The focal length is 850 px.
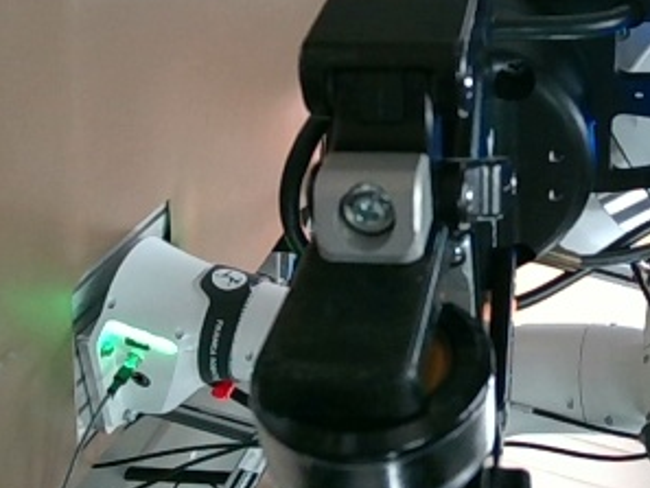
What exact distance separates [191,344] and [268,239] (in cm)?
55.6

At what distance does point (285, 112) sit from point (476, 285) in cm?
124.3

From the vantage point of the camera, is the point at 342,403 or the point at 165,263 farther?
the point at 165,263

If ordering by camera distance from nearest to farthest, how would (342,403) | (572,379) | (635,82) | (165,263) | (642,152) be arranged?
(342,403)
(635,82)
(642,152)
(572,379)
(165,263)

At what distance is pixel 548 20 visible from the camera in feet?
0.734

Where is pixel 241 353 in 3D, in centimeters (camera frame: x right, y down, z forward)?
(-8.3, 11.4, 92.6)

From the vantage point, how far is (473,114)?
0.501 feet

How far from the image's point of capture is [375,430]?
4.55 inches

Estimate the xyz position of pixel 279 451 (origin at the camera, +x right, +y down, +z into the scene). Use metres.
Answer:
(-0.006, 0.028, 0.121)

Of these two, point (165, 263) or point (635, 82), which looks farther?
point (165, 263)

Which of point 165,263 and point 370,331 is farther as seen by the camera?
point 165,263

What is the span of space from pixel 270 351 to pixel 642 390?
688mm

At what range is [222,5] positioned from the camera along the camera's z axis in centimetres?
104.0

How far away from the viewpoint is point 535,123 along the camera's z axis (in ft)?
0.775

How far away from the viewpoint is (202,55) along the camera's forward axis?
102.4 centimetres

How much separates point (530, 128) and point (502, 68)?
0.067 feet

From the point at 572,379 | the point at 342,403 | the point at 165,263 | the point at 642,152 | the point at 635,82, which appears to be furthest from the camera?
the point at 165,263

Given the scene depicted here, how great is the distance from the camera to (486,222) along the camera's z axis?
0.577 feet

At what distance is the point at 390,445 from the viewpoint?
4.49 inches

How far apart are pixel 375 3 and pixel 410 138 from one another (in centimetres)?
3.0

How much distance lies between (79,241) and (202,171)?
273 millimetres

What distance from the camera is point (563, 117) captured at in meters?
0.233

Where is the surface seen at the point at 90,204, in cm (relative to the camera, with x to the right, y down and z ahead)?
(-22.6, -4.0, 87.9)
